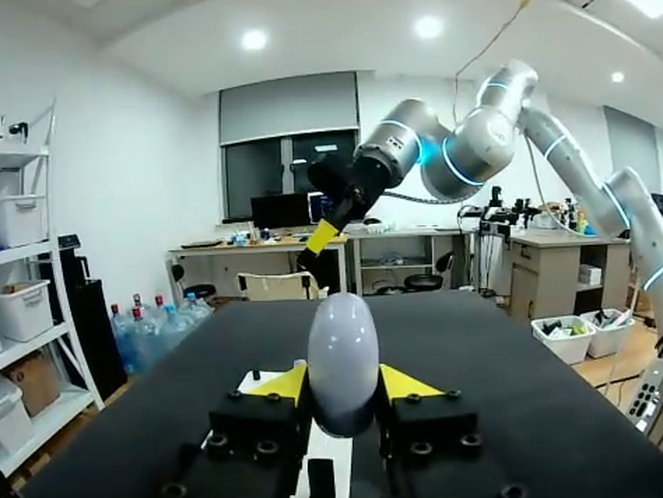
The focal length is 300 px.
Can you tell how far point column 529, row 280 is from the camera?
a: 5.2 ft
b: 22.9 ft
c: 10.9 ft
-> a
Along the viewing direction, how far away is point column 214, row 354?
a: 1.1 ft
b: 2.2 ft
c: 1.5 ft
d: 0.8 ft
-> c
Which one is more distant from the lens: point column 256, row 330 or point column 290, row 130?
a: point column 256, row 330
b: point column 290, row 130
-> b
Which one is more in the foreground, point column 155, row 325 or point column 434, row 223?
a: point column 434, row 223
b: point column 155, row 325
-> b
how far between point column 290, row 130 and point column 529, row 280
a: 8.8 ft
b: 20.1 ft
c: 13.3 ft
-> a
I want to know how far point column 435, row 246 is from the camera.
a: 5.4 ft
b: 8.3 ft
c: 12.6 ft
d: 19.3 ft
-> b
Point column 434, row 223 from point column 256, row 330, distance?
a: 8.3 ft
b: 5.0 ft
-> a
